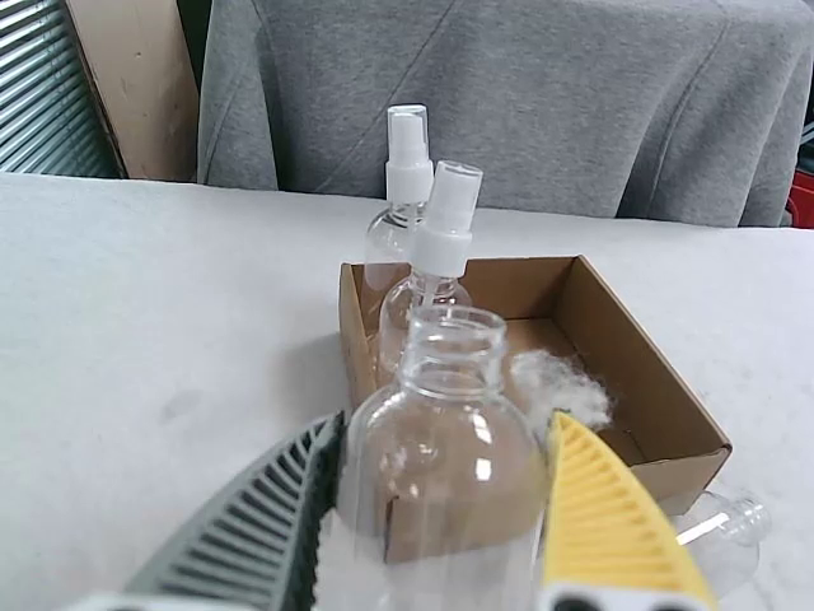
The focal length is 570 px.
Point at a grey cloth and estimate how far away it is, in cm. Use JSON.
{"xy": [645, 108], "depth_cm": 45.4}
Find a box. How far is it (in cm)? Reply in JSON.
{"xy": [557, 308], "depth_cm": 37.7}
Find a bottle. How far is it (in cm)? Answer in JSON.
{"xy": [441, 238], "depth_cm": 21.6}
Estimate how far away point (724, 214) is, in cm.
51.9
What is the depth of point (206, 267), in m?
0.40
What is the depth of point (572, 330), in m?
0.36
